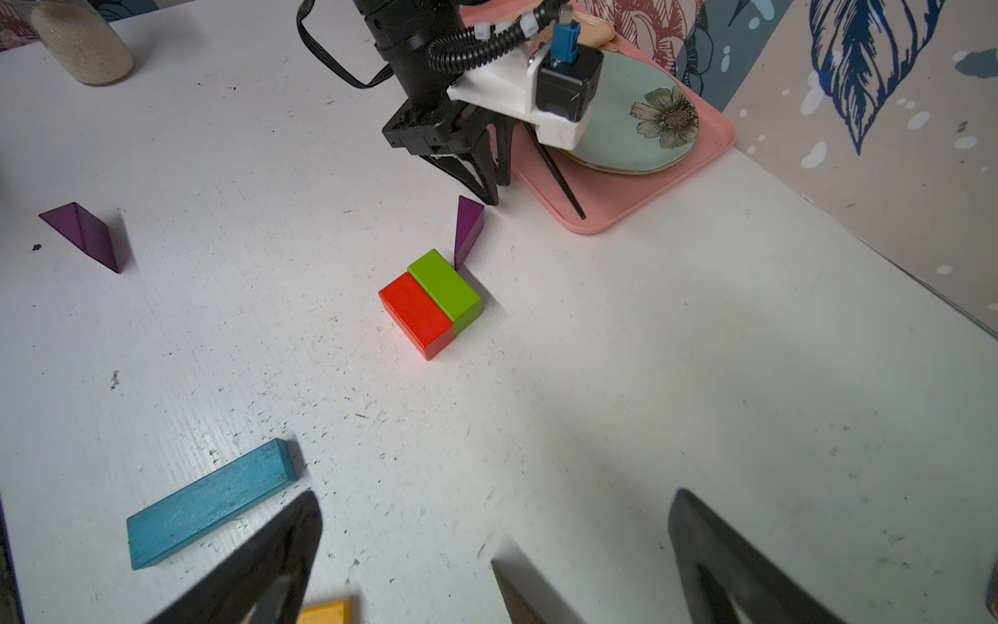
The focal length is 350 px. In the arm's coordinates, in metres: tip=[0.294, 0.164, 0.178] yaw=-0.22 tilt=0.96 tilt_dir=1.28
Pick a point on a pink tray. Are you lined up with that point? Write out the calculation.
Pink tray: pixel (611, 196)
Spot straight below the gripper: (473, 510)
Error right in the picture ≈ 0.136 m
Error up in the picture ≈ 0.273 m
Picture right, in the arm's axes = (cos(yaw), sin(yaw)) = (cos(-0.22), sin(-0.22)) = (0.976, -0.218)
Picture up, in the arm's axes = (-sin(yaw), cos(yaw)) = (0.218, 0.976)
Move = error right × picture right + error up × picture up = 0.136 × (0.976, -0.218) + 0.273 × (0.218, 0.976) = (0.192, 0.237) m
New position = tip + move = (0.294, 0.164) + (0.192, 0.237) = (0.486, 0.401) m
Length of the move = √(0.192² + 0.237²) = 0.305 m
Lined up (within 0.02 m)? 0.305 ≥ 0.02, so no
